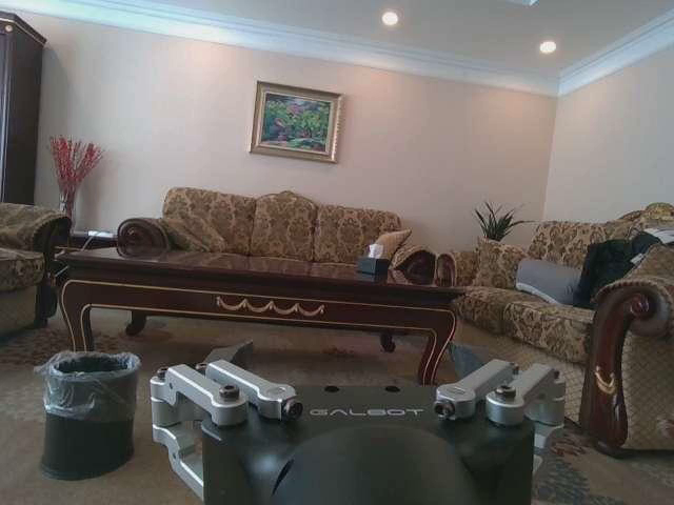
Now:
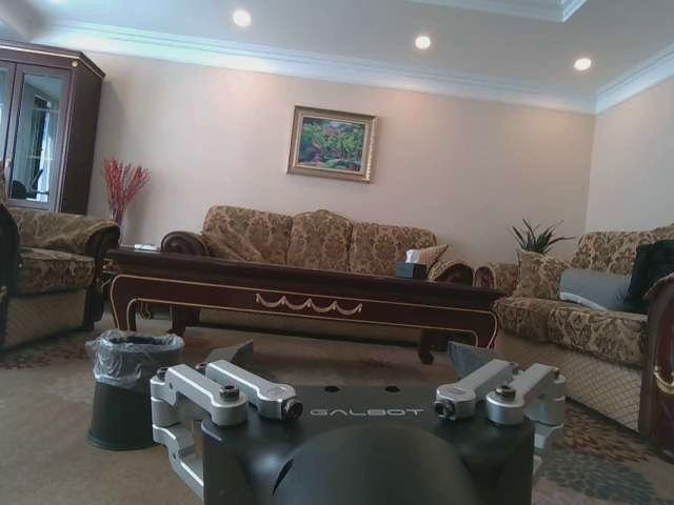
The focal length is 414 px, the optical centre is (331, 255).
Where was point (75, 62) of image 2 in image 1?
[9, 26]
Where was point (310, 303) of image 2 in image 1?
[272, 305]
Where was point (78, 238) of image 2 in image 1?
[24, 232]
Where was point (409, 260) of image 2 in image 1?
[371, 254]
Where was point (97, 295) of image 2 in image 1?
[49, 289]
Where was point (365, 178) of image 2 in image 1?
[331, 158]
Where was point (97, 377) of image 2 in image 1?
[47, 407]
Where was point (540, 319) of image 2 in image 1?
[496, 312]
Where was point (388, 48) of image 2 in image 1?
[354, 23]
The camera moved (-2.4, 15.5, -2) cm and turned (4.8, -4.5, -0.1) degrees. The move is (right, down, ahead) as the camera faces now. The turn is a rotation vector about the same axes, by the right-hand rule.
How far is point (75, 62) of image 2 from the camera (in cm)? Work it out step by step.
Match in image 1: (9, 26)
Lens distortion: small
Without the rotation = (9, 26) rotated by (-4.8, 4.5, 0.1) degrees = (70, 80)
Parallax in y = 80 − 62 = 18 px
Pixels from centre = 80 − 255 = -175 px
Depth = (focal length × move down − pixels from centre × move ahead) / parallax = (414 × 15.5 − (-175) × (-2)) / 18 = (6417 − 350) / 18 = 6067 / 18 = 337.1 cm
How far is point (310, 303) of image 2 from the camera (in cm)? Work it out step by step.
Match in image 1: (272, 305)
Lens distortion: small
Without the rotation = (272, 305) rotated by (-4.8, 4.5, 0.1) degrees = (304, 340)
Parallax in y = 340 − 303 = 37 px
Pixels from centre = 340 − 255 = 85 px
Depth = (focal length × move down − pixels from centre × move ahead) / parallax = (414 × 15.5 − 85 × (-2)) / 37 = (6417 − (-170)) / 37 = 6587 / 37 = 178.0 cm
